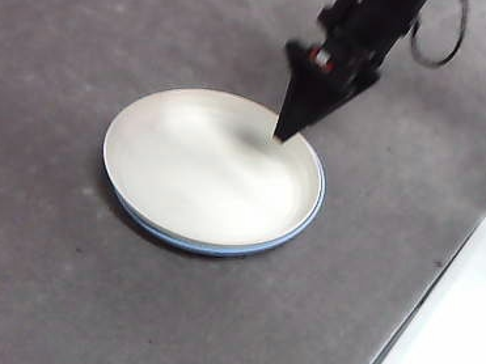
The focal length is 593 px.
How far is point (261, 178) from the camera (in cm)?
59.5
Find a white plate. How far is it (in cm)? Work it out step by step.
Pixel: (208, 166)
Edge pixels: (106, 172), (324, 172)
Span in the image = 324 - 106 = 218 px
True span ≈ 20.4 cm
Distance from the camera = focal length · true span / span in the image = 593 · 20.4 / 218 = 55.5 cm
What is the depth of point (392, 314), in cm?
53.4
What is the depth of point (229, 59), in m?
0.72
